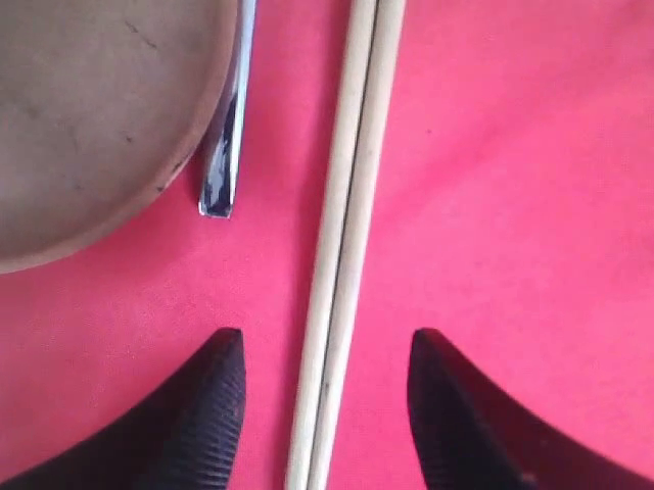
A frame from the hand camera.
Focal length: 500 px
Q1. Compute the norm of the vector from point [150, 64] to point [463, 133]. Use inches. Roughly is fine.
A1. Approximately 3 inches

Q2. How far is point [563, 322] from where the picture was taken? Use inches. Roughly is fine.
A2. Approximately 6 inches

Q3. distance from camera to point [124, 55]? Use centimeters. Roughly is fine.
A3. Approximately 13 centimeters

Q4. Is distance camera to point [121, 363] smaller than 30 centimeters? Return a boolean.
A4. True

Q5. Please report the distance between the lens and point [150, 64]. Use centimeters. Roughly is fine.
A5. Approximately 13 centimeters

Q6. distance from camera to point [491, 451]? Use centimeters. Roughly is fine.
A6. Approximately 7 centimeters

